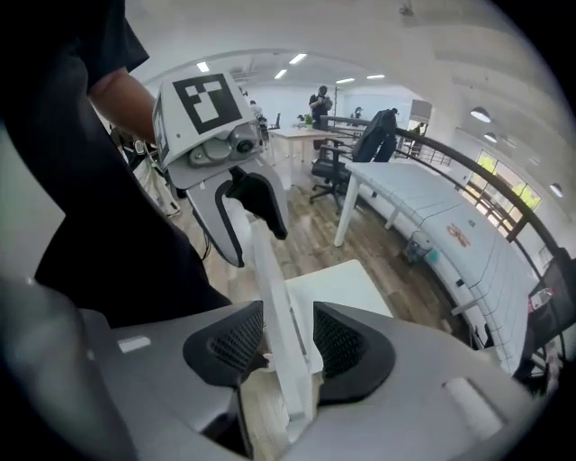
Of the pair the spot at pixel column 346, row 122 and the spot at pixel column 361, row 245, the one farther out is the spot at pixel column 346, row 122.
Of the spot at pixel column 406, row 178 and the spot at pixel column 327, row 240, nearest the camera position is the spot at pixel column 406, row 178.
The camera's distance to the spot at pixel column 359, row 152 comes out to 3.6 feet.
